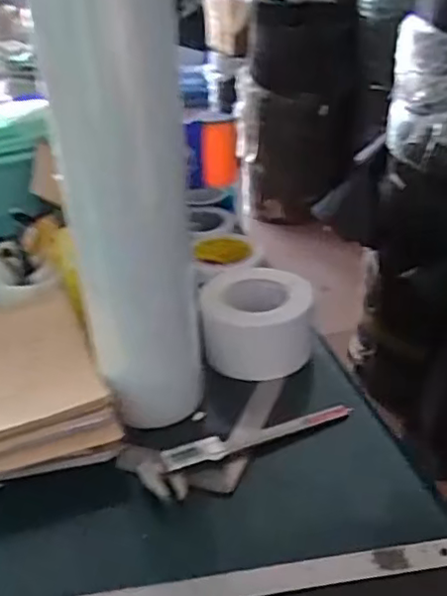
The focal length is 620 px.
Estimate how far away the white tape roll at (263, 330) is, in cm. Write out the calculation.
Edge pixels: (256, 266), (256, 382)
Actual size ~ 14.2 cm
Apparent size = 382 - 266 = 116 px
Depth = focal length * actual size / apparent size = 620 * 14.2 / 116 = 75.9 cm
